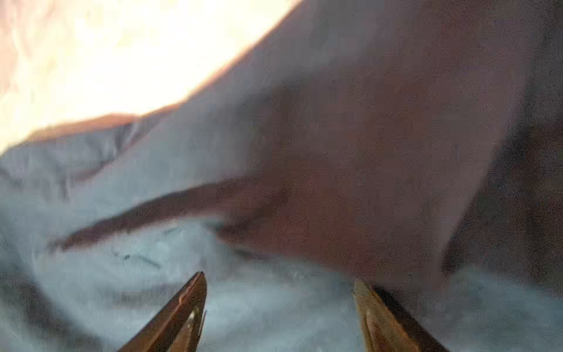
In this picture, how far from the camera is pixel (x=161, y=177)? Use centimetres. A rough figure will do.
Approximately 13 cm.
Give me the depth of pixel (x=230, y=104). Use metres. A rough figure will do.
Approximately 0.11 m.
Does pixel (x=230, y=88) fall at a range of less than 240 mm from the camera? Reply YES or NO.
YES.
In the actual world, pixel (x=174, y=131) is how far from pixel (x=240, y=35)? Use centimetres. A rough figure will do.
Approximately 6 cm.
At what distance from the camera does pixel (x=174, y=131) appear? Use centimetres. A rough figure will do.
Approximately 12 cm.
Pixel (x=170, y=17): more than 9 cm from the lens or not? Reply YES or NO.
YES.
